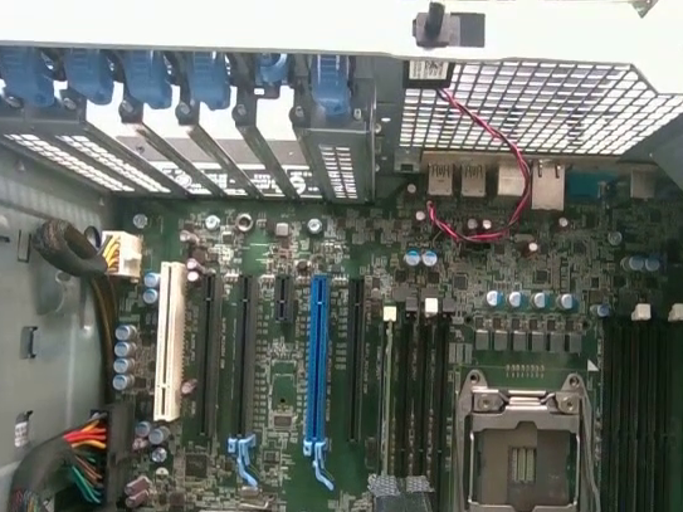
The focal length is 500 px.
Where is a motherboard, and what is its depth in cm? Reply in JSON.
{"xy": [364, 350], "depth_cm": 28.0}
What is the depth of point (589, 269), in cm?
28.4
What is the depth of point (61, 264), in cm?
22.4
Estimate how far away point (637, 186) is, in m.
0.26
